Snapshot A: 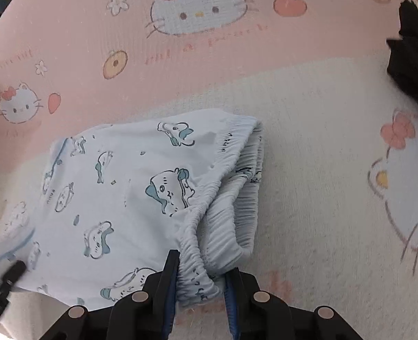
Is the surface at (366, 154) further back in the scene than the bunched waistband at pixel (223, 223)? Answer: Yes.
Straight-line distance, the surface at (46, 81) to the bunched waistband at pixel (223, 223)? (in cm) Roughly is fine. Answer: 72 centimeters
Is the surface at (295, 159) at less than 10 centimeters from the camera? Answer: No.
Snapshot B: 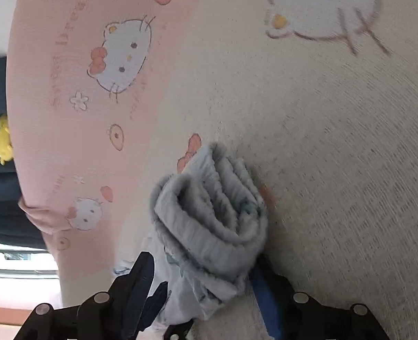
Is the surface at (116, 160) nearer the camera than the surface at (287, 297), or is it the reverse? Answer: The surface at (287, 297) sits closer.
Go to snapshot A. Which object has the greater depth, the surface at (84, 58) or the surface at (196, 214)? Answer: The surface at (84, 58).
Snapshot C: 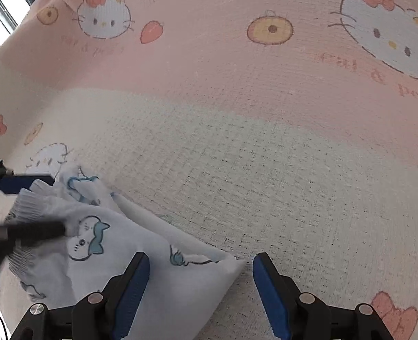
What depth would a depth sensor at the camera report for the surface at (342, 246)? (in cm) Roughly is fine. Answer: Estimated at 12 centimeters.
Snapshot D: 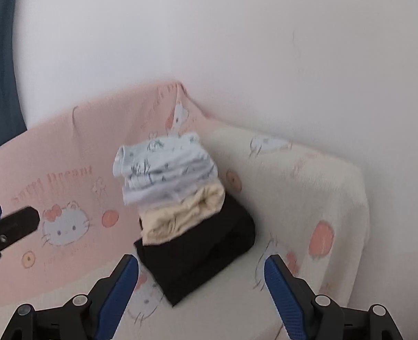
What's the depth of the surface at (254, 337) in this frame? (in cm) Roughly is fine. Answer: Its depth is about 30 centimeters.
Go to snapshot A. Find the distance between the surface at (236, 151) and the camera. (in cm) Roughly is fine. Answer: It's 14 centimeters away.
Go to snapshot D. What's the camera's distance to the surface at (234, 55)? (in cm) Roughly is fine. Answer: Estimated at 51 centimeters.
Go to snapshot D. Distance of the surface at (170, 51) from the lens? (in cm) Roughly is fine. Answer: The surface at (170, 51) sits about 73 centimeters away.
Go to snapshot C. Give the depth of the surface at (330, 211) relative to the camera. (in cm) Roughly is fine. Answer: The depth is 14 centimeters.
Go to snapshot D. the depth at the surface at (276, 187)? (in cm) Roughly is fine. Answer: Around 37 centimeters.
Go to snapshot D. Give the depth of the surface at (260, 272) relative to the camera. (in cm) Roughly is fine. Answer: 40 centimeters.
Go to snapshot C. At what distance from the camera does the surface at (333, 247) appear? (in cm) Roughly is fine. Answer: I'd estimate 12 centimeters.
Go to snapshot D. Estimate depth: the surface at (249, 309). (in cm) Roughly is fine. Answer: The camera is 34 centimeters from the surface at (249, 309).
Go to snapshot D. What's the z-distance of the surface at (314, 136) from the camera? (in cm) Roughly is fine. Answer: 42 centimeters from the camera.
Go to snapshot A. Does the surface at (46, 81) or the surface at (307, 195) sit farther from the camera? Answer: That would be the surface at (46, 81).
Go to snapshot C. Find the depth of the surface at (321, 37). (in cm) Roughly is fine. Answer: It's about 21 centimeters away.
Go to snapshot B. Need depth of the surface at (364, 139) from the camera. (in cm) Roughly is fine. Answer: It's 8 centimeters away.
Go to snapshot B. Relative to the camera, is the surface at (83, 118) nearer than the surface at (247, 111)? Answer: No.
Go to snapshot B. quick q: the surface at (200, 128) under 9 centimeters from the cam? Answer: No.
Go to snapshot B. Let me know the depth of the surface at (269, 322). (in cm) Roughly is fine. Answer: Somewhere near 7 centimeters.
